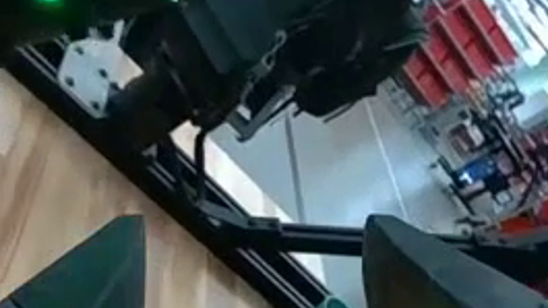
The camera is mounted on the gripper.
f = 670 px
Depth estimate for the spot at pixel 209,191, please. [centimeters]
64.8 cm
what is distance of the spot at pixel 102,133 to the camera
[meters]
0.553 m
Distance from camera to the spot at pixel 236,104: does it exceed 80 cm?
no
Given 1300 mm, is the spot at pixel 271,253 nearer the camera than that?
yes
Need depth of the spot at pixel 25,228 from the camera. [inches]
17.1 in
